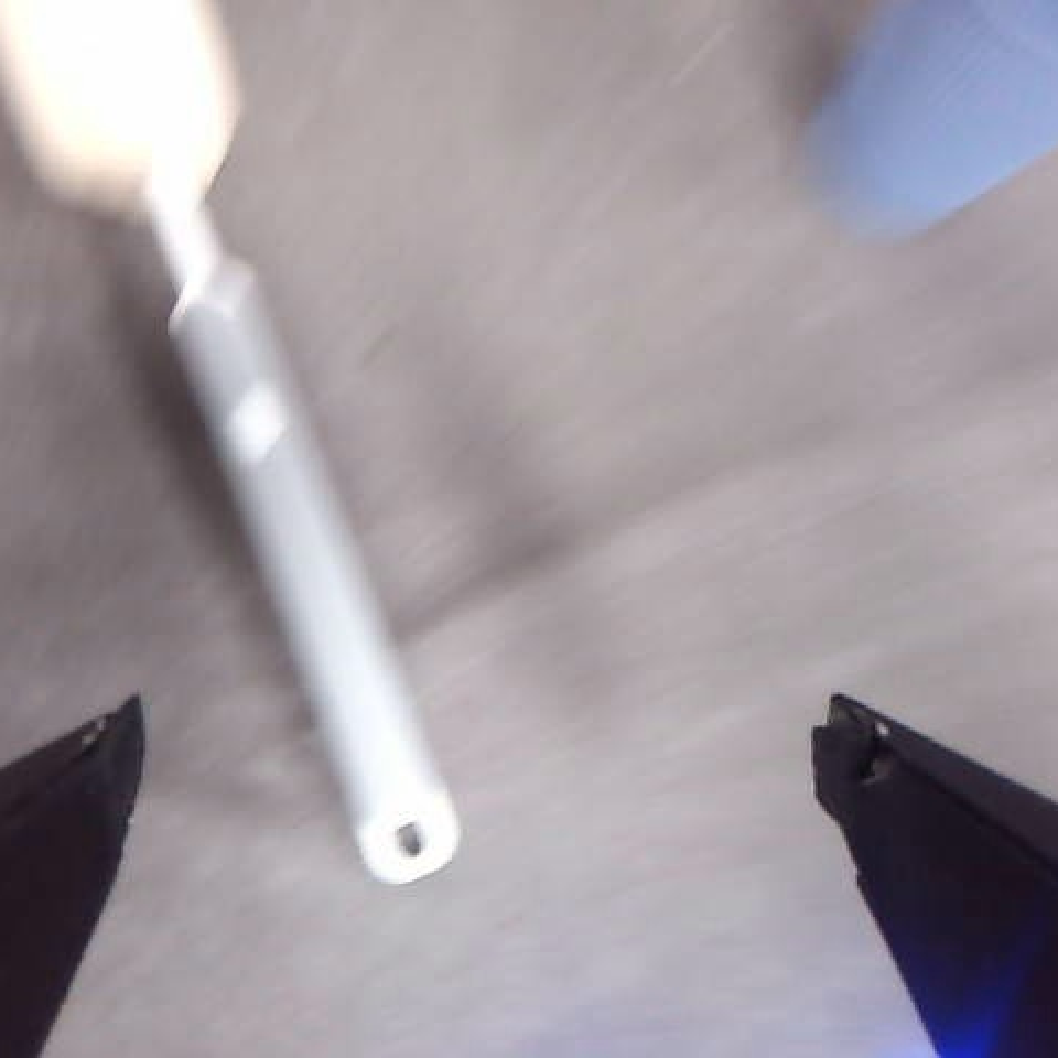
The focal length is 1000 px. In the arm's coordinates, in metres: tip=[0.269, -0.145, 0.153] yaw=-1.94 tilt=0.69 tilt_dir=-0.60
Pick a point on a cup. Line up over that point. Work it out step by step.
Cup: at (966, 113)
Where the gripper would land: (387, 816)
Error right in the image ≈ 0.147 m
Error up in the image ≈ 0.183 m
Image right, in the arm's axes = (cos(yaw), sin(yaw)) = (cos(-1.94), sin(-1.94)) = (-0.361, -0.933)
Image up, in the arm's axes = (-sin(yaw), cos(yaw)) = (0.933, -0.361)
Move = error right × image right + error up × image up = 0.147 × (-0.361, -0.933) + 0.183 × (0.933, -0.361) = (0.118, -0.203) m
Goal = tip + move = (0.269, -0.145) + (0.118, -0.203) = (0.387, -0.348) m
Length of the move = √(0.118² + (-0.203)²) = 0.235 m
Lined up before the move (within 0.02 m)? 0.235 ≥ 0.02, so no
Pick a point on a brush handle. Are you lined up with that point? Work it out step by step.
Brush handle: at (305, 598)
Where the gripper would land: (387, 816)
Error right in the image ≈ -0.024 m
Error up in the image ≈ 0.056 m
Image right, in the arm's axes = (cos(yaw), sin(yaw)) = (cos(-1.94), sin(-1.94)) = (-0.361, -0.933)
Image up, in the arm's axes = (-sin(yaw), cos(yaw)) = (0.933, -0.361)
Move = error right × image right + error up × image up = -0.024 × (-0.361, -0.933) + 0.056 × (0.933, -0.361) = (0.061, 0.002) m
Goal = tip + move = (0.269, -0.145) + (0.061, 0.002) = (0.330, -0.143) m
Length of the move = √(0.061² + 0.002²) = 0.061 m
Lined up (within 0.02 m)? 0.061 ≥ 0.02, so no
